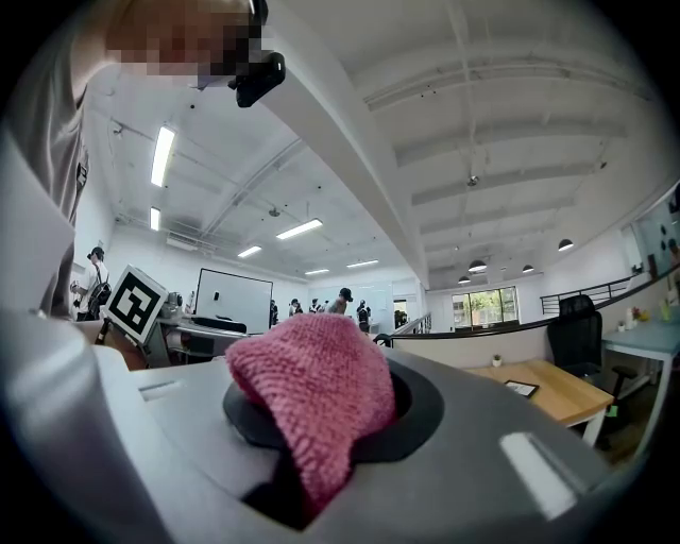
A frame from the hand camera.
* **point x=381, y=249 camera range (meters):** 6.10
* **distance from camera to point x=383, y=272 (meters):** 6.25
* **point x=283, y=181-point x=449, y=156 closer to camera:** point x=449, y=156
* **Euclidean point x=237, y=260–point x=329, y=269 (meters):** 3.70
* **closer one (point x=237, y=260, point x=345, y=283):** point x=237, y=260
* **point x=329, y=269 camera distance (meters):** 6.99
